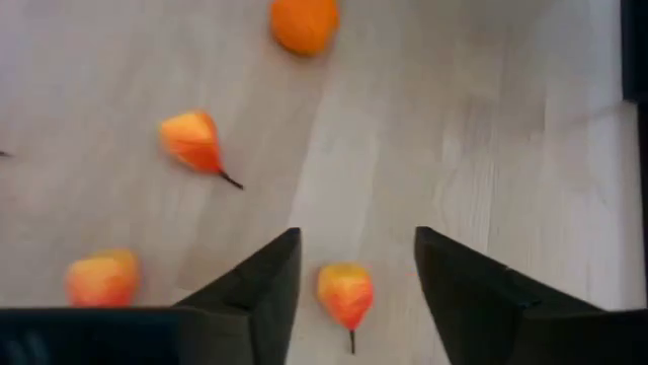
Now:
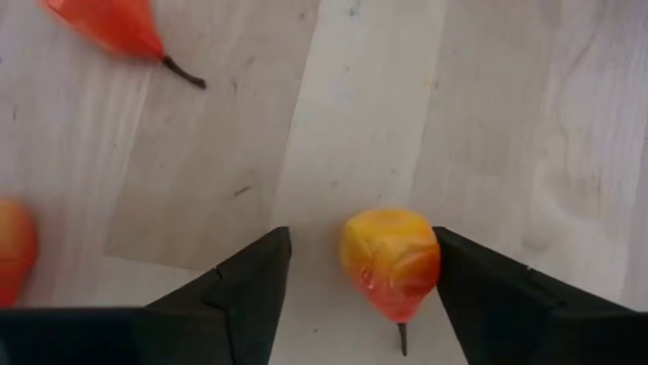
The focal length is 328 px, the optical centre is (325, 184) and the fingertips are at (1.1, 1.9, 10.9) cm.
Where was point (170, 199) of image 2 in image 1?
[218, 253]
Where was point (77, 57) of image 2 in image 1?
[171, 170]
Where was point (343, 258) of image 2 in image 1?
[321, 289]
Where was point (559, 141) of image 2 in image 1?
[442, 225]
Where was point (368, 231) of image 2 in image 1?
[335, 274]
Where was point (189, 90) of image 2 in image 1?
[234, 190]
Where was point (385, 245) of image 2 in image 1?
[344, 282]
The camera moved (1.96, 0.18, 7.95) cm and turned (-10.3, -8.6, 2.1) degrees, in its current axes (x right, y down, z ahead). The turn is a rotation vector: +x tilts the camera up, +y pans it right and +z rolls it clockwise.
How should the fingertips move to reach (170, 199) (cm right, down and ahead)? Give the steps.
In image 1: (218, 253)
Lens distortion: small
With the camera's turn undone = (218, 253) rotated by (10.3, 8.6, -2.1) degrees = (273, 194)
Disparity in x = 273 − 170 = 103 px
Pixels from centre = 273 − 325 = -52 px
Depth = (focal length × move right − pixels from centre × move ahead) / disparity = (328 × 1.96 − (-52) × 7.95) / 103 = (642.88 − (-413.4)) / 103 = 1056.28 / 103 = 10.3 cm
Right of the camera = (x − centre x) × depth / focal length = (170 − 325) × 10.3 / 328 = -4.9 cm
Down from the camera = (y − centre y) × depth / focal length = (199 − 184) × 10.3 / 328 = 0.5 cm
From the fingertips = (right, down, depth) − fingertips = (-4.9, 0.5, 10.3) − (1.1, 1.9, 10.9) = (-6.0, -1.4, -0.6) cm
Between the fingers? no
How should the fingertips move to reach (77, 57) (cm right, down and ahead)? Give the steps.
In image 1: (171, 170)
Lens distortion: small
With the camera's turn undone = (171, 170) rotated by (10.3, 8.6, -2.1) degrees = (224, 117)
Disparity in x = 224 − 77 = 147 px
Pixels from centre = 224 − 325 = -101 px
Depth = (focal length × move right − pixels from centre × move ahead) / disparity = (328 × 1.96 − (-101) × 7.95) / 147 = (642.88 − (-802.95)) / 147 = 1445.83 / 147 = 9.8 cm
Right of the camera ≈ -7.6 cm
Down from the camera ≈ -3.9 cm
From the fingertips = (right, down, depth) − fingertips = (-7.6, -3.9, 9.8) − (1.1, 1.9, 10.9) = (-8.7, -5.8, -1.1) cm
Between the fingers? no
